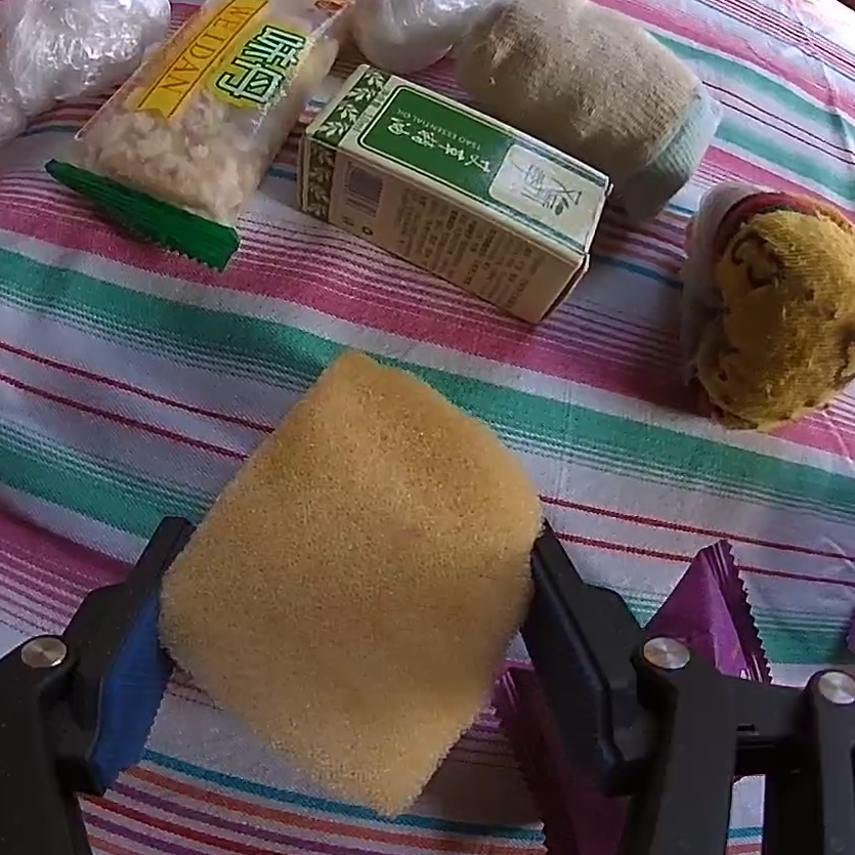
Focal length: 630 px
To get to the grey sock roll located at (582, 92) in this view, which way must the striped cloth located at (8, 384) slide, left or right? right
To end up at the brown sock roll located at (792, 312), should the striped cloth located at (8, 384) be nudged left or right? right
When the brown sock roll located at (792, 312) is moved to the green carton located at (454, 195), does it go right or left in the photo? left
To reach the striped cloth located at (8, 384), which vertical direction in the picture must the green carton located at (454, 195) travel? down
In the photo, compared with the striped cloth located at (8, 384), is the grey sock roll located at (582, 92) down or up? up
